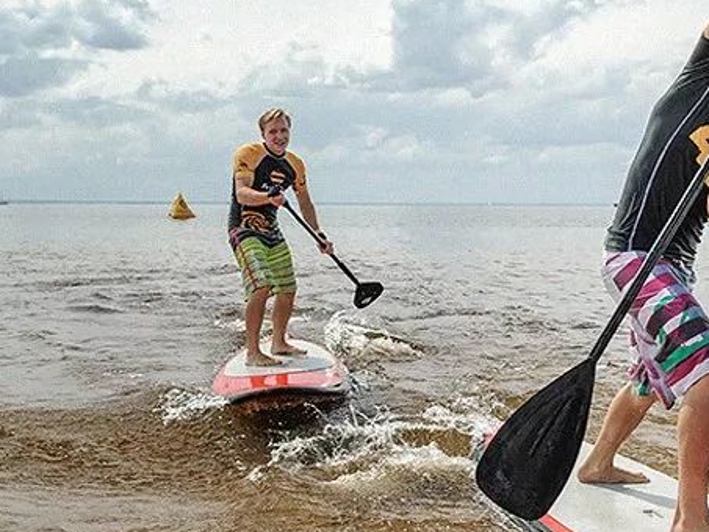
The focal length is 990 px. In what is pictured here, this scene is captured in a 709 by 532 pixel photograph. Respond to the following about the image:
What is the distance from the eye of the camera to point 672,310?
423 cm

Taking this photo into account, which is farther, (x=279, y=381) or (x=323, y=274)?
(x=323, y=274)

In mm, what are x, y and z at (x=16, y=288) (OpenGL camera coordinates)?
(-6345, -448, -20408)

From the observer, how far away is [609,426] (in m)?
5.10

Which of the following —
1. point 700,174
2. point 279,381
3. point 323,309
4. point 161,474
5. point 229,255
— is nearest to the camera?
point 700,174

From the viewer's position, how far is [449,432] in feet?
25.0

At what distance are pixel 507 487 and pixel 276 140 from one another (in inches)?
201

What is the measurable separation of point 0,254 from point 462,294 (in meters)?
19.4

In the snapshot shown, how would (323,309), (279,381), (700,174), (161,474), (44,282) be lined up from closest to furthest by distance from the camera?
(700,174) < (161,474) < (279,381) < (323,309) < (44,282)

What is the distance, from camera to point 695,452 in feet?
13.3

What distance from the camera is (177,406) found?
878cm

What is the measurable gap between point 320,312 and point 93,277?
29.0 ft

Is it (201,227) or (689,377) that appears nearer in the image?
(689,377)

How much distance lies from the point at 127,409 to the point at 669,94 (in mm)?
5807

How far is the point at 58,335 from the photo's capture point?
13299mm

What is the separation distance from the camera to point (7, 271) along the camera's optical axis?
83.4ft

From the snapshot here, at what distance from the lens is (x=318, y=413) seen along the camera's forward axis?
8.27 metres

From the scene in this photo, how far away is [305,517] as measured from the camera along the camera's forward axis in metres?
5.63

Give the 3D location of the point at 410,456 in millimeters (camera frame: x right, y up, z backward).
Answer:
(397, -1320, -6899)

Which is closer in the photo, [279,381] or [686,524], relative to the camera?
[686,524]

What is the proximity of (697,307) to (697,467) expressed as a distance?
0.71 meters

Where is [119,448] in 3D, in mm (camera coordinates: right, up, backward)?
(-1636, -1303, -7445)

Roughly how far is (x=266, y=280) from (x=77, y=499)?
10.6ft
